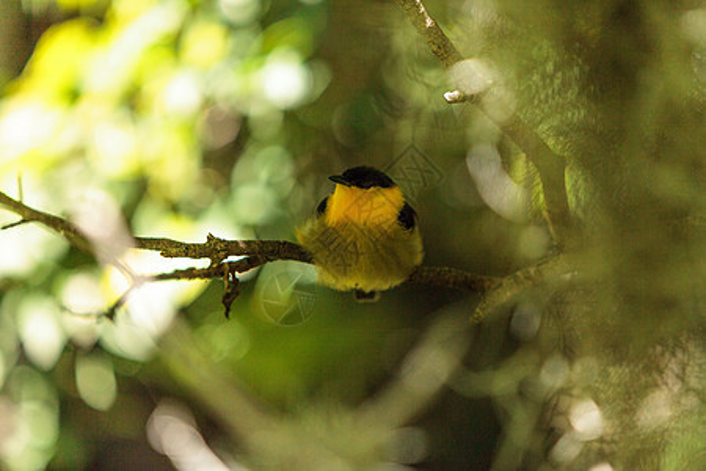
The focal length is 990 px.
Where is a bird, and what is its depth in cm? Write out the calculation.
Position in the image: (363, 234)
Endpoints: (361, 167), (364, 300)
Size in pixels = sqrt((364 - 361)^2 + (300 - 167)^2) = 133 px
Physical size: about 7.7 cm
Depth = focal length * physical size / size in pixels = 990 * 7.7 / 133 = 57.3 cm
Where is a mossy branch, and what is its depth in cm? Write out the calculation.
Position in the image: (236, 248)
Endpoints: (10, 225), (494, 286)
Size in pixels = sqrt((494 - 10)^2 + (286 - 225)^2) = 488 px
Physical size: about 25.4 cm
Depth = focal length * physical size / size in pixels = 990 * 25.4 / 488 = 51.5 cm
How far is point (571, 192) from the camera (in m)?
0.457
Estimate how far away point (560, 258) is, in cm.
49.3
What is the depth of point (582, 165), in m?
0.449
